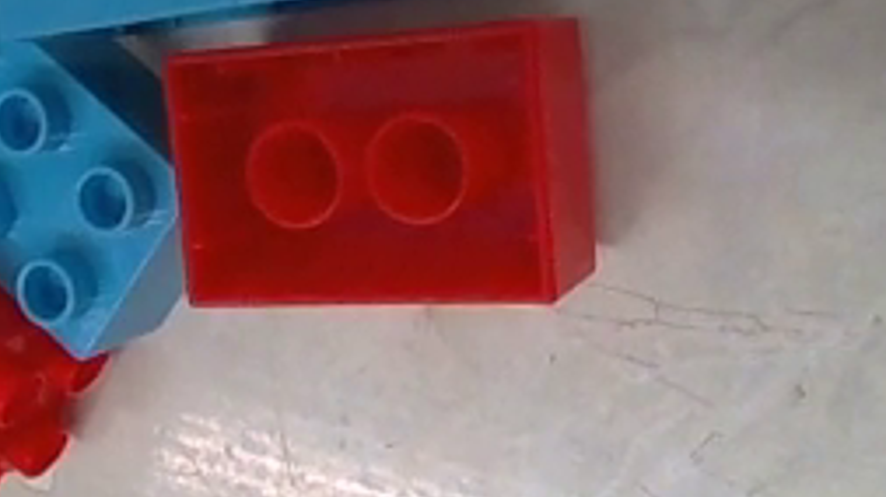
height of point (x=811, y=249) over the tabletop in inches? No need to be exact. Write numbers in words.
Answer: Zero inches.
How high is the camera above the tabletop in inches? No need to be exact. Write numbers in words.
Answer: Seven inches.
